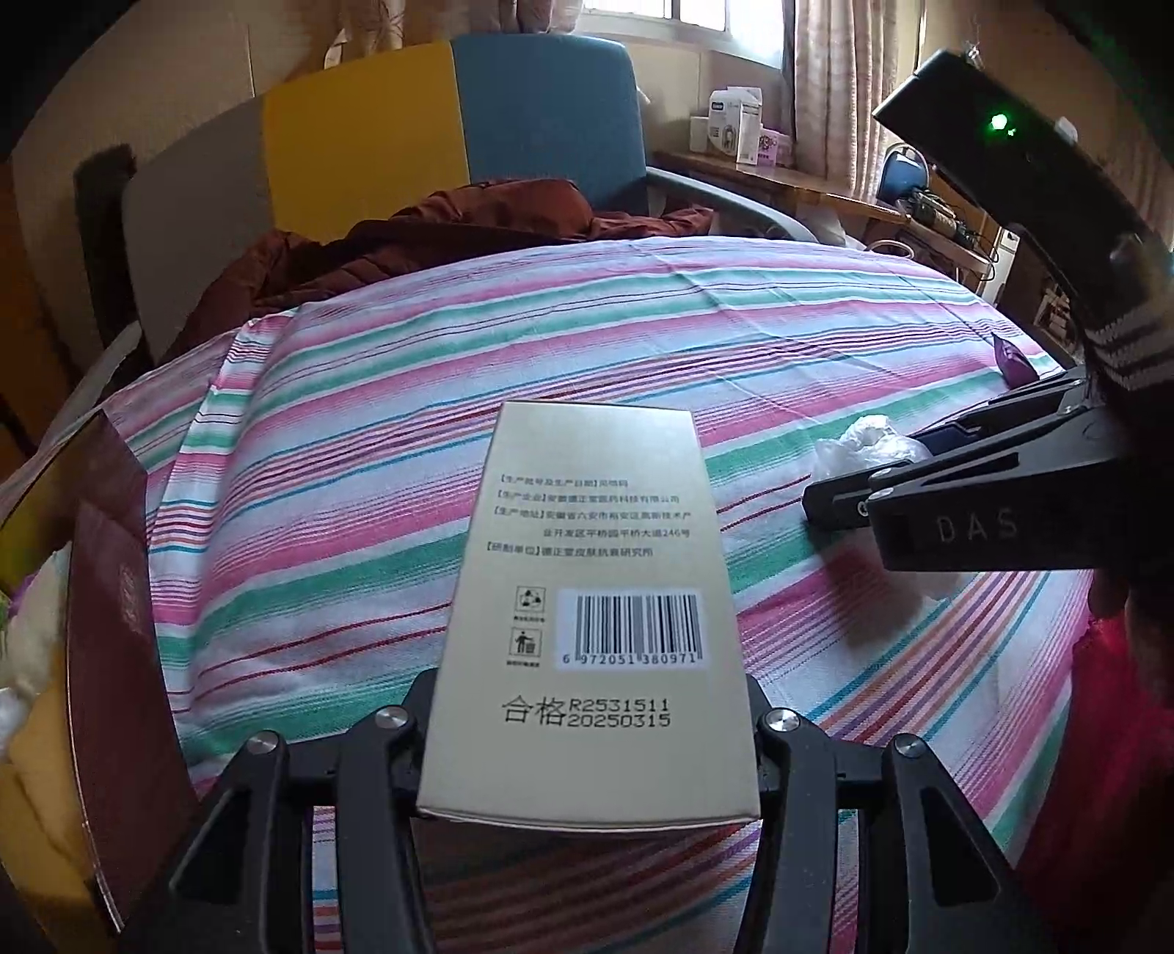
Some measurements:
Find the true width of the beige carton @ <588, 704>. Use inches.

Around 2 inches

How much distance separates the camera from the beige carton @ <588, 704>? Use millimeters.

Around 65 millimeters

